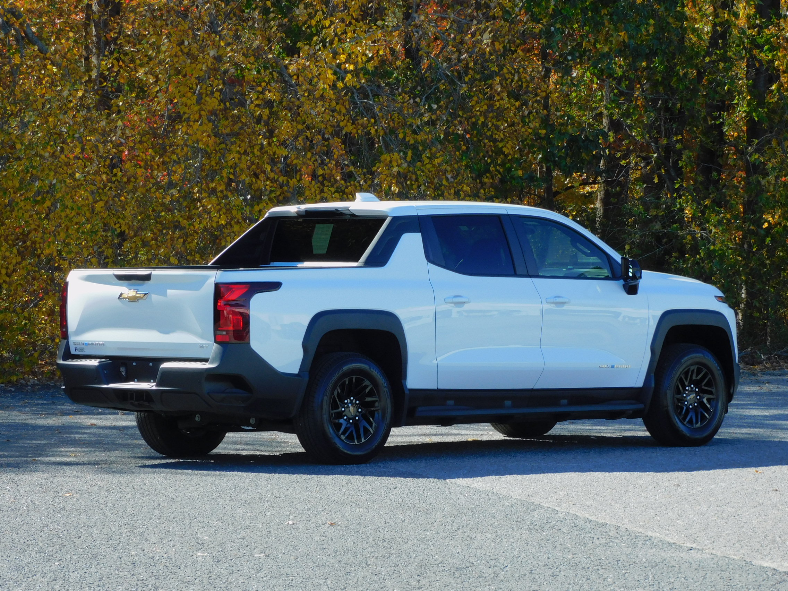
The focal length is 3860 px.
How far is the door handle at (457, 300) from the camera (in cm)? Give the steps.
Edges: (444, 300), (470, 300)
Actual size ~ 19.4 cm
Size in pixels = 470 - 444 = 26 px
Depth = focal length * actual size / size in pixels = 3860 * 19.4 / 26 = 2880.2 cm
